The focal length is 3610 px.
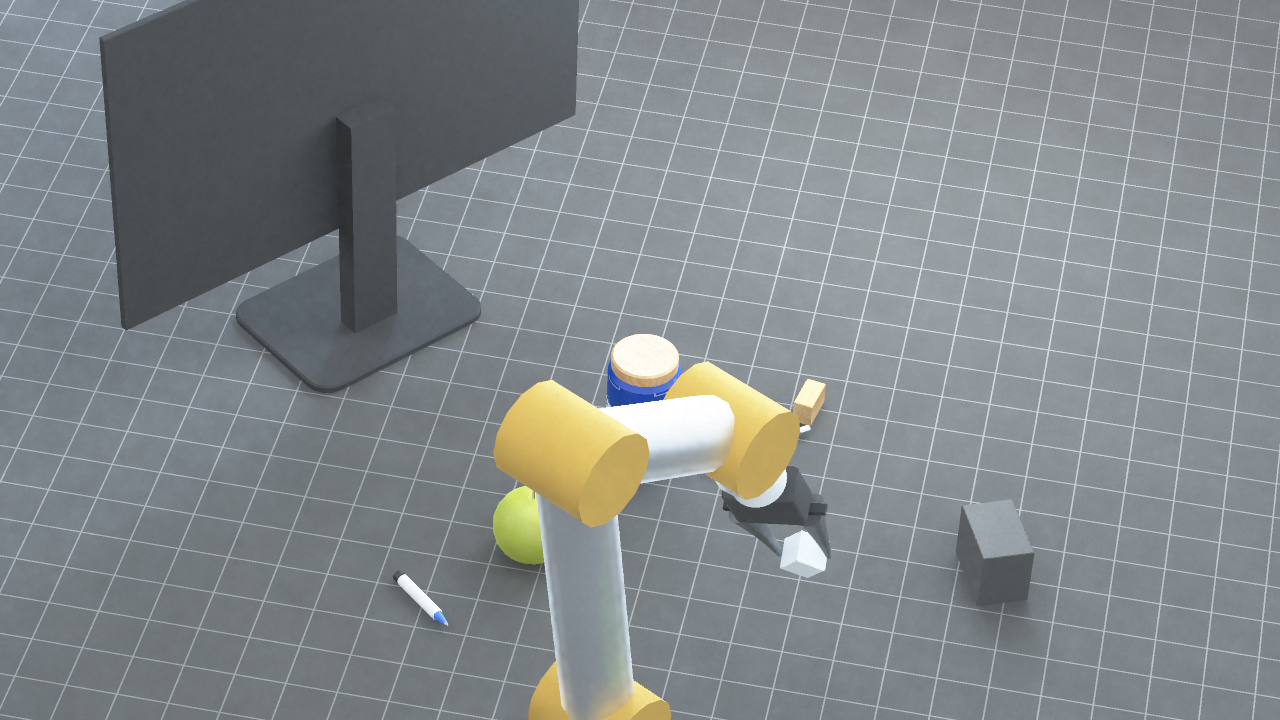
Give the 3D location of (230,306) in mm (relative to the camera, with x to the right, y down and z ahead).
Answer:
(-432, -56, 3811)

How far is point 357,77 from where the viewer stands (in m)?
3.597

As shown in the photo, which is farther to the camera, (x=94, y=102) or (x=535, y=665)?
(x=94, y=102)

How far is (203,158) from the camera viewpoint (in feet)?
11.523

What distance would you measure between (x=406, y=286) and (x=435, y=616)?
19.19 inches

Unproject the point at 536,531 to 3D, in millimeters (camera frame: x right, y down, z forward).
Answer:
(-100, 166, 3490)

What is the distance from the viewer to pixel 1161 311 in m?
3.861

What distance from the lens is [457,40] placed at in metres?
3.668

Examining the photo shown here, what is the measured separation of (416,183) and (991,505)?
69.5cm

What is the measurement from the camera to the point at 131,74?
338.5 cm

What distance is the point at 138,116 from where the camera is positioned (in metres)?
3.421

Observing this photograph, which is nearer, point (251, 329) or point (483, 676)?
point (483, 676)

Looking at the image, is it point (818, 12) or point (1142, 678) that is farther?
point (818, 12)

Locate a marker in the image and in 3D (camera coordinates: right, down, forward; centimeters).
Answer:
[419, 596], at (-21.3, 22.8, 348.5)

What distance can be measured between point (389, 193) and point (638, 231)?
0.354 m

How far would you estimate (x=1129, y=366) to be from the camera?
379.2 cm

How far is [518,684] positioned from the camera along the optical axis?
3.418 metres

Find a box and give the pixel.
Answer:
(994,552)

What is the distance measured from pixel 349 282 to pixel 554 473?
87.1 cm
